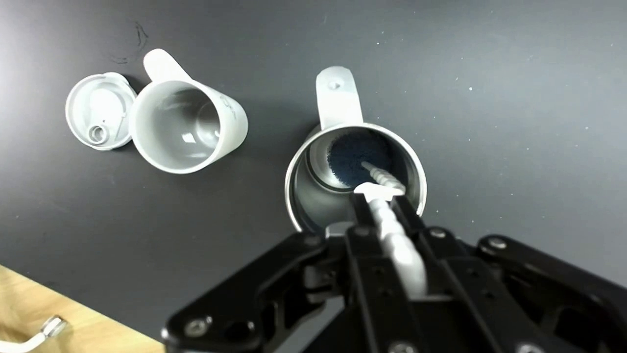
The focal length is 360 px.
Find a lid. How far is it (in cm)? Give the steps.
Pixel: (101, 98)
Opposite edges: (95, 148), (104, 73)
Span in pixels = sqrt((104 - 95)**2 + (148 - 73)**2) = 76 px
Real span ~ 9.1 cm
Depth = focal length * real span / span in pixels = 360 * 9.1 / 76 = 43.1 cm
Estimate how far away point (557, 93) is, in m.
0.421
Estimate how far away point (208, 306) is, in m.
0.090
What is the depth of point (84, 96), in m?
0.432
